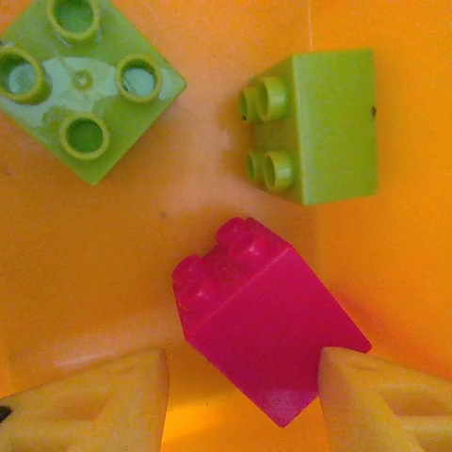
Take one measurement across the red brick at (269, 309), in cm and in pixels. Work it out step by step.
Real size ≈ 3.0 cm
Edges: (212, 363), (312, 271)
Size in the image = √((312 - 212)² + (363 - 271)²) = 136 px
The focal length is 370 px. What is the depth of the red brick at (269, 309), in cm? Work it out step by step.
Depth = focal length · real size / size in the image = 370 · 3.0 / 136 = 8.2 cm
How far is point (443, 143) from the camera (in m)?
0.075
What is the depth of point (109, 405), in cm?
6.4
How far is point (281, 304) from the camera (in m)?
0.083
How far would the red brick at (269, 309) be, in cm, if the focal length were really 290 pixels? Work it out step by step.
Depth = focal length · real size / size in the image = 290 · 3.0 / 136 = 6.4 cm
